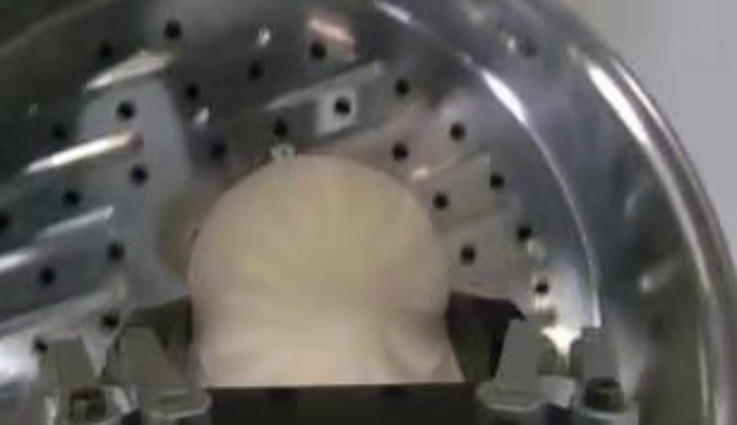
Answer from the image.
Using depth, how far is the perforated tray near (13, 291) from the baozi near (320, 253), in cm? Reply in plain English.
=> About 11.5 cm.
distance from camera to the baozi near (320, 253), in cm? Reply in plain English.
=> Approximately 23.5 cm.
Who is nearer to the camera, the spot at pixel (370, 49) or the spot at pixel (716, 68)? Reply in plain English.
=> The spot at pixel (370, 49) is closer.
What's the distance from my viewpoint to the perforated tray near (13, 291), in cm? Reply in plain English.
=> Estimated at 26.9 cm.
